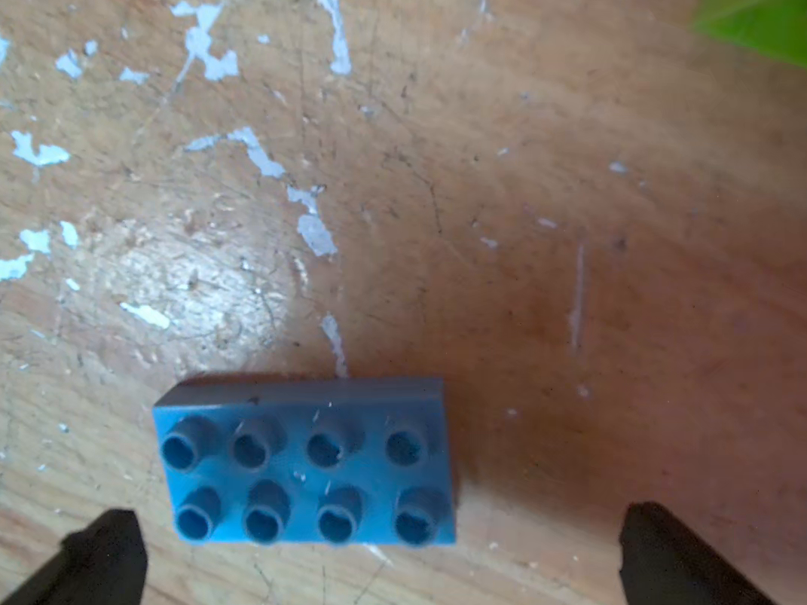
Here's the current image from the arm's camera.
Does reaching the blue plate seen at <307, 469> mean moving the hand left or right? Left.
